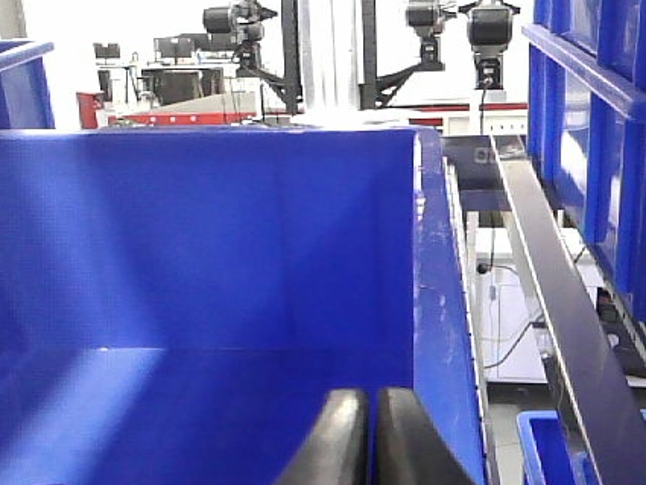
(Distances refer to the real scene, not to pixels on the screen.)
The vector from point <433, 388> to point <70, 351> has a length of 415 mm.
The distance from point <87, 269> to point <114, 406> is 105 mm.
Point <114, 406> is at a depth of 517 mm.
